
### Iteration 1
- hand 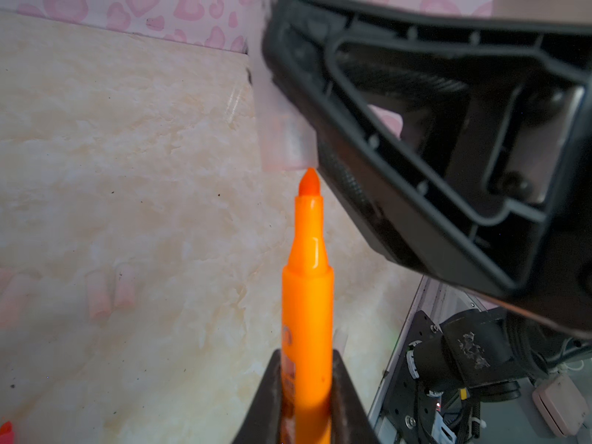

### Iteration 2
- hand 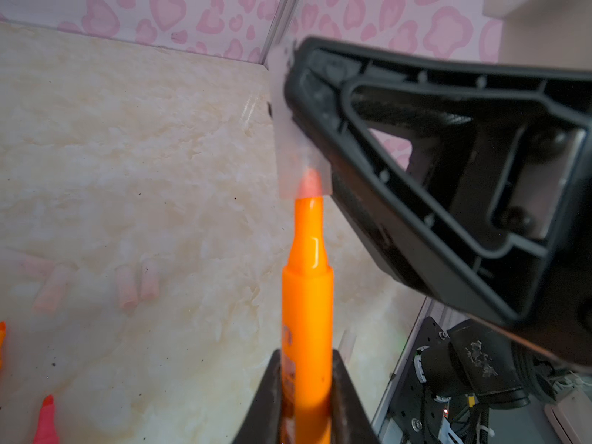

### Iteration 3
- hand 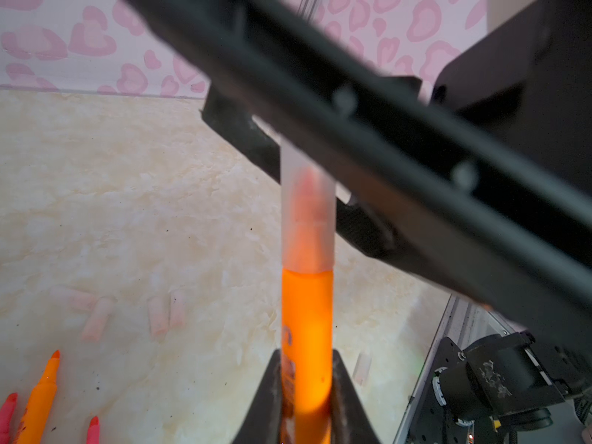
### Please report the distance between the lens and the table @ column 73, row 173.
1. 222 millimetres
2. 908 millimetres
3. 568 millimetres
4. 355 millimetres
4

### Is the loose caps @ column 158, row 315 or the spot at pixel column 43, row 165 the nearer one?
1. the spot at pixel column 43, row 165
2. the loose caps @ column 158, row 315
2

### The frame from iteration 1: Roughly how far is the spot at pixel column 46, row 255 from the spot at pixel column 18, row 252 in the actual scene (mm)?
18 millimetres.

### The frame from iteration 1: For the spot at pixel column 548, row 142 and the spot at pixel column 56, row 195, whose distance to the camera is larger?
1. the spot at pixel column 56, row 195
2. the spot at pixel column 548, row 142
1

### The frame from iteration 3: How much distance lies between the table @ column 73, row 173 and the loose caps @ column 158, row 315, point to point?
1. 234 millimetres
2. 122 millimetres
1

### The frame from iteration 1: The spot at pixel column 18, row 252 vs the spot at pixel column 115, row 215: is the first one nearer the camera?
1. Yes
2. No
1

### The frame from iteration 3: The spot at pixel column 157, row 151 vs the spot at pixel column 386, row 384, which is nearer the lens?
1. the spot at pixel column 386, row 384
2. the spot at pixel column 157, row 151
1

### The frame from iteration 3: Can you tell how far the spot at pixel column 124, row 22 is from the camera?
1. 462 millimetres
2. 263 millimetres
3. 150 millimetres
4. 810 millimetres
1

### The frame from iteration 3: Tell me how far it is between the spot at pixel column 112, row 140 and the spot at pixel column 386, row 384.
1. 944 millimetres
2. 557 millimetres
2

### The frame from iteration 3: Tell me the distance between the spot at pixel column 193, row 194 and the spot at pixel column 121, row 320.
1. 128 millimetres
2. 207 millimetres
2

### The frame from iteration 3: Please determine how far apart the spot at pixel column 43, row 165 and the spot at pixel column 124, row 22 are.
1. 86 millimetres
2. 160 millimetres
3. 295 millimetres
3

